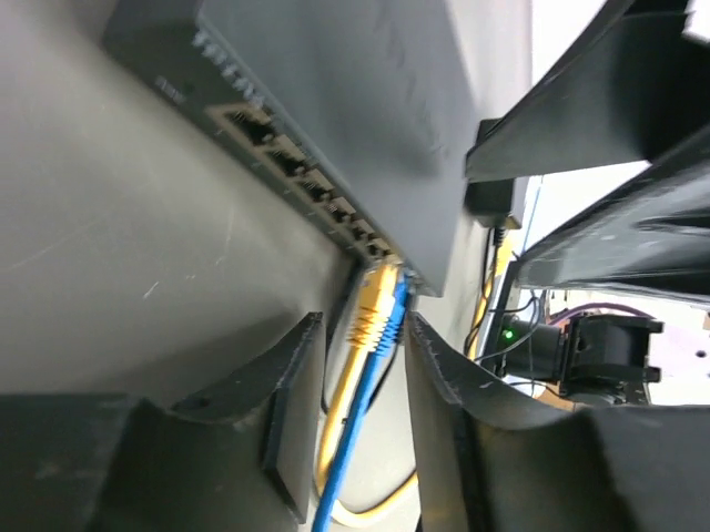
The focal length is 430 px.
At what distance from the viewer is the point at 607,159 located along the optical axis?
0.185 m

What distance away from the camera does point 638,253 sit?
0.127 metres

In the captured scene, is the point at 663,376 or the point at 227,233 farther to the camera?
the point at 663,376

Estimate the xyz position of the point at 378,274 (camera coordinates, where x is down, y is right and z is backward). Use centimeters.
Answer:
(0.3, 0.7, -16.5)

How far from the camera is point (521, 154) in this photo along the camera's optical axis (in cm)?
17.9

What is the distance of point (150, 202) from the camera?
0.094 metres

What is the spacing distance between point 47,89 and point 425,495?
11.0 cm

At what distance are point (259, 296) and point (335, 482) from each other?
8.4 cm

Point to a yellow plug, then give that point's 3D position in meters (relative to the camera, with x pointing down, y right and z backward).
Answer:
[376, 303], at (0.013, 0.006, -0.161)

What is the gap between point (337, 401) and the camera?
0.530 ft

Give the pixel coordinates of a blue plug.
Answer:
(398, 314)

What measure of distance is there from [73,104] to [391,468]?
0.241 m

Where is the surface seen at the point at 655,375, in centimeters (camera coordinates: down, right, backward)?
(9.5, 25.7, -37.4)

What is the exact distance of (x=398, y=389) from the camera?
0.248 meters

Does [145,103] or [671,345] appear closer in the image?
[145,103]

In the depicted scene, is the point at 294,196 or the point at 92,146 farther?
the point at 294,196

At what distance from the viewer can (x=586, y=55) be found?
0.509 feet

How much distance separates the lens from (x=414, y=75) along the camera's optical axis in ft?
0.478

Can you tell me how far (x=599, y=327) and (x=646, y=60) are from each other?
0.313 m
